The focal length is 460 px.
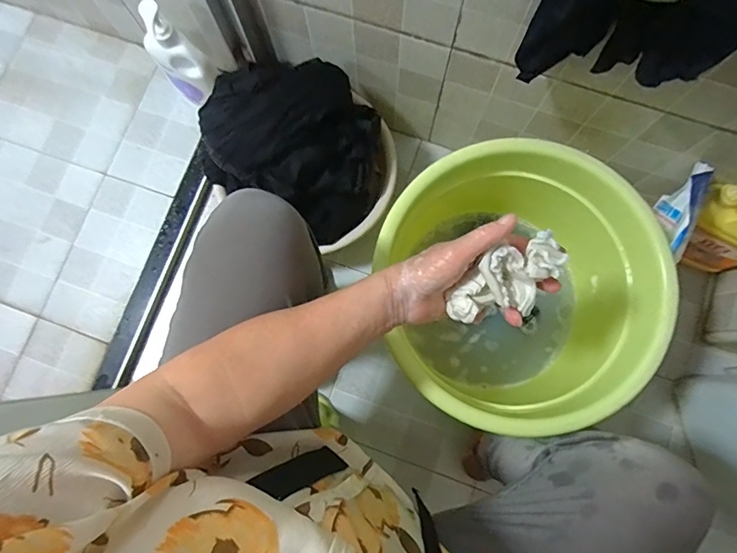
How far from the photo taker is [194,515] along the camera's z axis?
27.0 centimetres

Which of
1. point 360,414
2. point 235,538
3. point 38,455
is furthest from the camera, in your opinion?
point 360,414

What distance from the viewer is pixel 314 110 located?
66.0cm

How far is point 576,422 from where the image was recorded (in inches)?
21.38

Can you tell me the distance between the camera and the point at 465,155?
579 mm

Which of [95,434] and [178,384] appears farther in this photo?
[178,384]

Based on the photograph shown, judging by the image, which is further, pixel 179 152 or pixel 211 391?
pixel 179 152

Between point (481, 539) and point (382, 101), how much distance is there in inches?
27.63

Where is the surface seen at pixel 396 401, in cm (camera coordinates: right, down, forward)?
(5.1, 23.0, 84.8)

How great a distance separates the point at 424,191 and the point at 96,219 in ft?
2.219

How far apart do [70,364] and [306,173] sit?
56.3 centimetres

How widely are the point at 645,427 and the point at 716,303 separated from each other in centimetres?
25.5

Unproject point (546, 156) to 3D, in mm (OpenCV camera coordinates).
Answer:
(219, -148, 568)

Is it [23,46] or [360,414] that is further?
[23,46]

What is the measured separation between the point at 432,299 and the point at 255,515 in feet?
0.743

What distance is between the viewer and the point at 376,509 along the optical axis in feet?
1.293

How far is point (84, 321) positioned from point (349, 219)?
21.23 inches

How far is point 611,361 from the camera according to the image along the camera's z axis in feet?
1.956

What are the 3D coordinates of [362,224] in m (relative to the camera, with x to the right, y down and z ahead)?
(-0.011, -0.090, 0.793)

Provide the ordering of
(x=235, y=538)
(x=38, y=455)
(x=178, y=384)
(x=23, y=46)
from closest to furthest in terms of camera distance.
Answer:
(x=38, y=455) → (x=235, y=538) → (x=178, y=384) → (x=23, y=46)

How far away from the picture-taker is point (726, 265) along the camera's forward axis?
31.53 inches

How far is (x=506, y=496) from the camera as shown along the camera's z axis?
0.481 m

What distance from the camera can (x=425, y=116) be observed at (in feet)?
2.786
